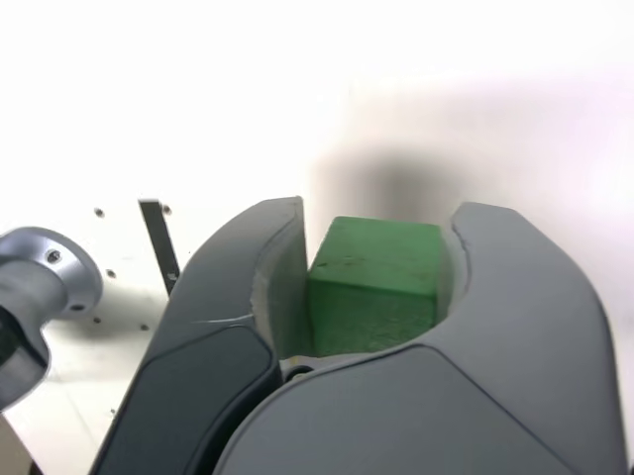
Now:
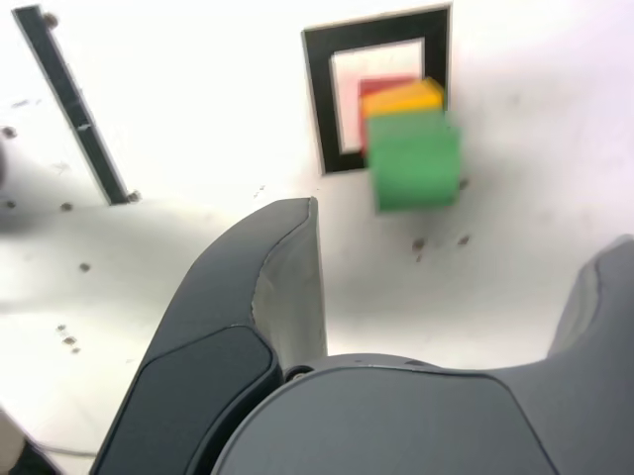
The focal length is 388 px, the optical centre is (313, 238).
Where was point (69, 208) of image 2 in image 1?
[146, 328]
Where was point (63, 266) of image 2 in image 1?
[128, 367]
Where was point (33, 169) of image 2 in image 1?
[122, 299]
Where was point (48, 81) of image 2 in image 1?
[151, 246]
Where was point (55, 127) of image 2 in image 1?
[149, 274]
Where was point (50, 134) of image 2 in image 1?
[143, 278]
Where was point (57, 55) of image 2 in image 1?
[164, 231]
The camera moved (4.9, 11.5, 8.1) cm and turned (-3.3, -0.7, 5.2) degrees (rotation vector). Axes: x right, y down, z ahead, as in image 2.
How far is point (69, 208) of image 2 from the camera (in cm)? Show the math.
In image 1: (146, 328)
Lens distortion: small
With the camera's turn undone = (146, 328) rotated by (3.3, 0.7, -5.2) degrees = (161, 319)
Disparity in y = 319 - 208 = 111 px
Pixels from centre = 319 - 238 = 81 px
Depth = (focal length * move down - pixels from centre * move ahead) / disparity = (388 * 11.5 - 81 * 8.1) / 111 = (4462 - 656.1) / 111 = 3805.9 / 111 = 34.3 cm
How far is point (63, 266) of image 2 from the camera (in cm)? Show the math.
In image 1: (128, 367)
Lens distortion: small
With the camera's turn undone = (128, 367) rotated by (3.3, 0.7, -5.2) degrees = (148, 358)
Disparity in y = 358 - 266 = 92 px
Pixels from centre = 358 - 238 = 120 px
Depth = (focal length * move down - pixels from centre * move ahead) / disparity = (388 * 11.5 - 120 * 8.1) / 92 = (4462 - 972) / 92 = 3490 / 92 = 37.9 cm
